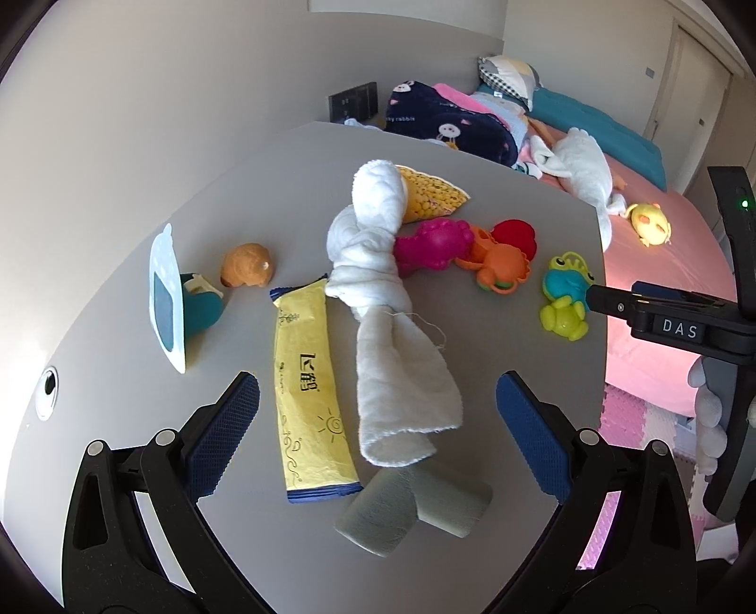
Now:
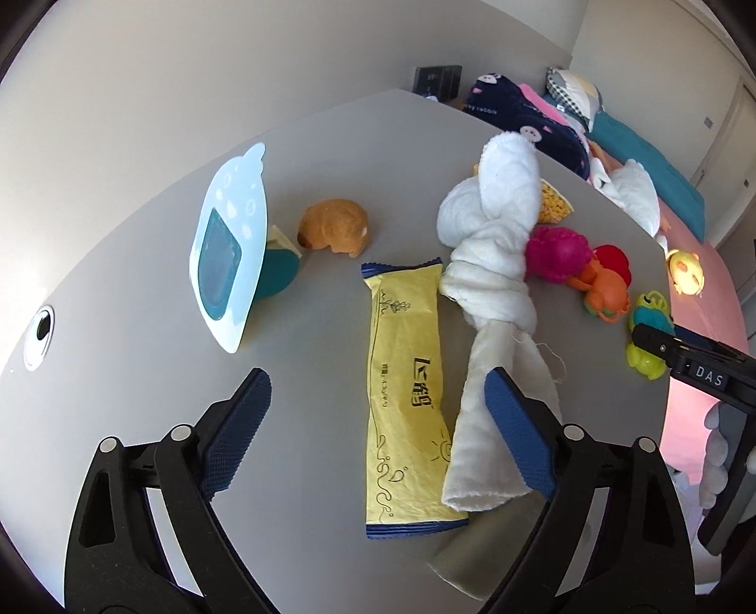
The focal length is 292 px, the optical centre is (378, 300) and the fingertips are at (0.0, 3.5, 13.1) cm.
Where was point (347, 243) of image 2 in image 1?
[253, 277]
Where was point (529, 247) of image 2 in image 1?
[399, 244]
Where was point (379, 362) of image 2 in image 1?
[278, 361]
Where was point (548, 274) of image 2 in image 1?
[428, 263]
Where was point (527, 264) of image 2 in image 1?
[395, 258]
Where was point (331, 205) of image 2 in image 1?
[238, 250]
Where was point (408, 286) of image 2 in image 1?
[297, 301]
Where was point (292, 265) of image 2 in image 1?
[216, 302]
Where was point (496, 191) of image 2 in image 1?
[366, 207]
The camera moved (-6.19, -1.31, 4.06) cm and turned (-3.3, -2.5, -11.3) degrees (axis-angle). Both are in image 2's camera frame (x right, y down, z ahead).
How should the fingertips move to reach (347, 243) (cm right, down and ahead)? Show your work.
Match in image 1: (253, 277)
Lens distortion: too large to triangulate
Depth by eye ≈ 17.1 cm
Right of the camera = (x - centre x) × depth / focal length = (347 - 378) × 17.1 / 292 = -1.8 cm
Down from the camera = (y - centre y) × depth / focal length = (243 - 300) × 17.1 / 292 = -3.3 cm
Offset = (right, down, depth) - fingertips = (-1.8, -3.3, 17.1) - (0.0, 3.5, 13.1) = (-1.8, -6.8, 4.0) cm
Between the fingers? no
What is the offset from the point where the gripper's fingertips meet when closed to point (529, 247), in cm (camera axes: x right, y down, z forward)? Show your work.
Match in image 1: (399, 244)
Lens distortion: too large to triangulate
Depth by eye ≈ 17.0 cm
Right of the camera ≈ 9.9 cm
Down from the camera ≈ -3.5 cm
Offset = (right, down, depth) - fingertips = (9.9, -3.5, 17.0) - (0.0, 3.5, 13.1) = (9.9, -7.0, 3.9) cm
Between the fingers? no
